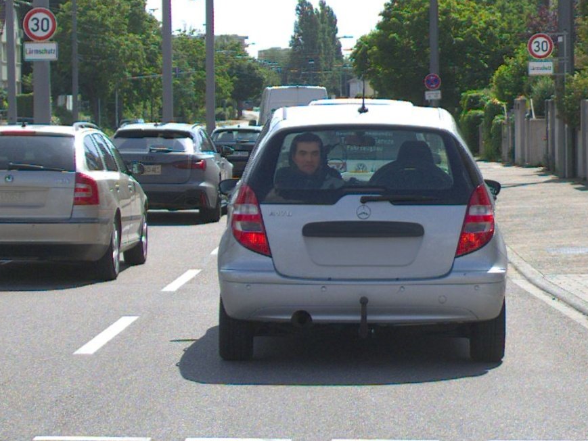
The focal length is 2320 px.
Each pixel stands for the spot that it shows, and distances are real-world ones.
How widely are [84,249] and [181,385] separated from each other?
7.78 m

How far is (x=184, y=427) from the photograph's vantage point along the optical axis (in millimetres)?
11311

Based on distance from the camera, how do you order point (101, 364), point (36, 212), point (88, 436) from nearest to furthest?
point (88, 436), point (101, 364), point (36, 212)

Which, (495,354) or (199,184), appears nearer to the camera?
(495,354)

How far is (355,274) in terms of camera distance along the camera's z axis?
13.3 m

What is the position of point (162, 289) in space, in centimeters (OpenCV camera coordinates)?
(-117, 61, 2077)

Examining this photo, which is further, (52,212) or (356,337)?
(52,212)

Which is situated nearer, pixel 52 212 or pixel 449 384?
pixel 449 384

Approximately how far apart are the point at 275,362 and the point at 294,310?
1067 millimetres

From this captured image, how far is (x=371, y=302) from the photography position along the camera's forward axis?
43.4 ft

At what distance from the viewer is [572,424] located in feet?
38.1

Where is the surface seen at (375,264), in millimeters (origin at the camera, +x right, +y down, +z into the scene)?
(469, 249, 13328)

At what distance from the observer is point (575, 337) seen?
52.9 ft

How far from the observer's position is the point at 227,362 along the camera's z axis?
564 inches

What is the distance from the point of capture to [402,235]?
1325 cm

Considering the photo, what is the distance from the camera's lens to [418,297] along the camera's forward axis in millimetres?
13234

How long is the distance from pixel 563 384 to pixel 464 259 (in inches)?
36.0

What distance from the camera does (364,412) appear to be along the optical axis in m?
12.0

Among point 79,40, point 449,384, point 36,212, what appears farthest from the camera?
point 79,40

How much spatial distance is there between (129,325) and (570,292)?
4904mm

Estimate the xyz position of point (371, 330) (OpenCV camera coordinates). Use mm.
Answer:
(441, 625, 13238)

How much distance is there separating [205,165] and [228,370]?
20.2 meters

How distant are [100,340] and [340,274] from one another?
287 centimetres
